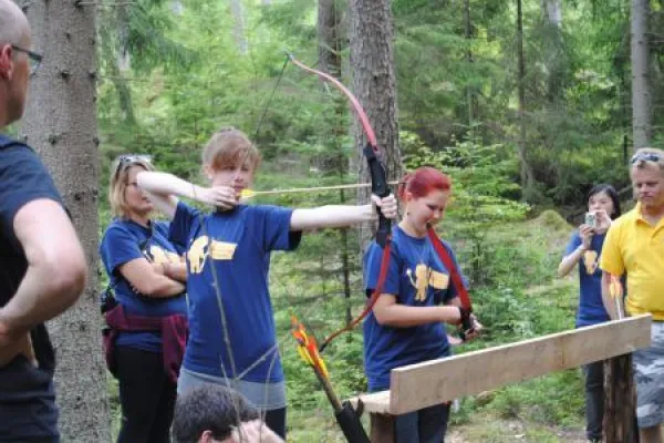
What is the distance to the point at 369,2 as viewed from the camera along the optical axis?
6785 millimetres

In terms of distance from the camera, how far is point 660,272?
5012mm

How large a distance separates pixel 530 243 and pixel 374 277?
30.7ft

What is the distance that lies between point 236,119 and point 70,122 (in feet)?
17.5

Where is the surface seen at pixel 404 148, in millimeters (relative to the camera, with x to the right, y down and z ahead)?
(962, -962, 11914)

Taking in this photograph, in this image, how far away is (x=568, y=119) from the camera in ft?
54.1

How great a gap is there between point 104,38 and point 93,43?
6.85 m

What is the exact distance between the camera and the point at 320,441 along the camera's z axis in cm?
651

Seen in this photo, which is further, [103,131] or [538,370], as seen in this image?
[103,131]

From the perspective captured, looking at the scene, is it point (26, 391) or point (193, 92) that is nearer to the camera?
point (26, 391)

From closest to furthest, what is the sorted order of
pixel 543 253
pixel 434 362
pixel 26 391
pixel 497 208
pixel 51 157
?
pixel 26 391
pixel 434 362
pixel 51 157
pixel 497 208
pixel 543 253

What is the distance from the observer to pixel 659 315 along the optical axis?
504 centimetres

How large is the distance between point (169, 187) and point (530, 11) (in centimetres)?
1573

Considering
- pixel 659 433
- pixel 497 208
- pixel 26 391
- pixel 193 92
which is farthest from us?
pixel 193 92

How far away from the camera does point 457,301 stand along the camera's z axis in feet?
14.0

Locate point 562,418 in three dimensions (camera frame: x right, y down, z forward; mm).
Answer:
(1837, 1564, 7145)

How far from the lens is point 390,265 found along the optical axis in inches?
155

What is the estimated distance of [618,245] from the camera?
5234mm

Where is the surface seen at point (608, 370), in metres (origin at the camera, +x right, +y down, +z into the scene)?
(1.48, 0.80, 4.80)

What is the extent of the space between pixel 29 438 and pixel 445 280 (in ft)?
8.48

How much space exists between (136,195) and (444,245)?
147 centimetres

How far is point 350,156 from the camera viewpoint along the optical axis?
26.2 feet

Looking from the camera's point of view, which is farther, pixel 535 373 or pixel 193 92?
pixel 193 92
